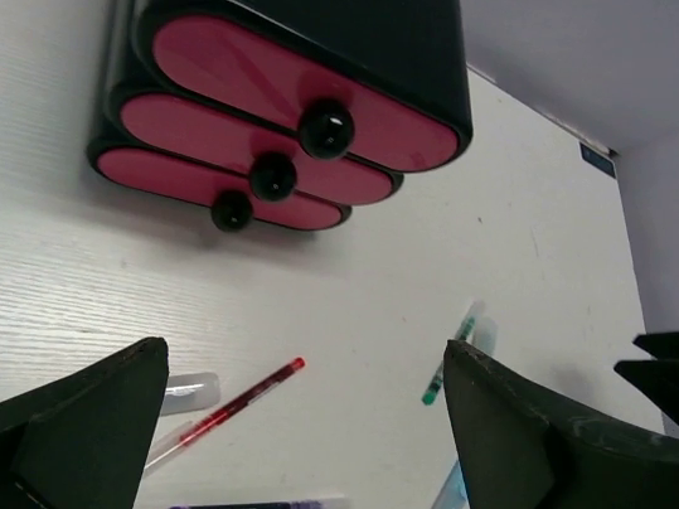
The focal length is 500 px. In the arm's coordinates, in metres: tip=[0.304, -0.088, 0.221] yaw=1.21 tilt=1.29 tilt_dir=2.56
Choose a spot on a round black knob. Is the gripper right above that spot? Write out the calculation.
Round black knob: at (325, 131)
Where the gripper would land: (117, 408)
Offset right in the image: about 0.044 m
Offset up in the image: about 0.128 m
Image right, in the arm's axes = (cos(yaw), sin(yaw)) = (cos(1.21), sin(1.21)) = (0.353, 0.936)
Image up, in the arm's axes = (-sin(yaw), cos(yaw)) = (-0.936, 0.353)
Move = offset right * image right + offset up * image up = 0.044 * (0.353, 0.936) + 0.128 * (-0.936, 0.353) = (-0.104, 0.086) m
Target = tip + move = (0.304, -0.088) + (-0.104, 0.086) = (0.200, -0.002) m
Length of the move = sqrt((-0.104)^2 + 0.086^2) = 0.135 m
Lined up (within 0.02 m)? 0.135 >= 0.02, so no
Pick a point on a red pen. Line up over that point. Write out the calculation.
Red pen: at (188, 434)
Where the gripper would land: (117, 408)
Offset right in the image: about 0.048 m
Offset up in the image: about -0.013 m
Image right, in the arm's axes = (cos(yaw), sin(yaw)) = (cos(1.21), sin(1.21)) = (0.353, 0.936)
Image up, in the arm's axes = (-sin(yaw), cos(yaw)) = (-0.936, 0.353)
Move = offset right * image right + offset up * image up = 0.048 * (0.353, 0.936) + (-0.013) * (-0.936, 0.353) = (0.029, 0.040) m
Target = tip + move = (0.304, -0.088) + (0.029, 0.040) = (0.333, -0.048) m
Length of the move = sqrt(0.029^2 + 0.040^2) = 0.049 m
Lined up to begin with (within 0.02 m)? 0.049 >= 0.02, so no
